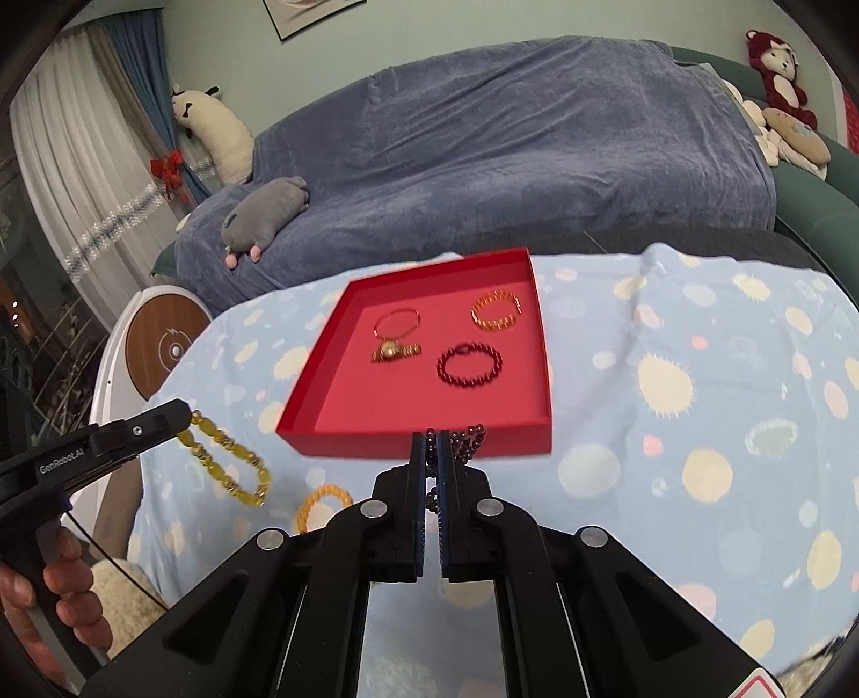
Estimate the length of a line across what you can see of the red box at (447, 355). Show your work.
True size ≈ 25.1 cm
Opposite edges: (305, 364), (544, 350)
Size in the image = √((544 − 305)² + (364 − 350)²) = 239 px
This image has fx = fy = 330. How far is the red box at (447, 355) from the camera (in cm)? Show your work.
Depth = focal length × true size / size in the image = 330 × 25.1 / 239 = 34.7 cm
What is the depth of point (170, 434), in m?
0.142
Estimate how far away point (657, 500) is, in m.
0.184
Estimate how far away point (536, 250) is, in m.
0.456
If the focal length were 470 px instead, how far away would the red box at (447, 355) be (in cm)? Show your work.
Depth = focal length × true size / size in the image = 470 × 25.1 / 239 = 49.4 cm
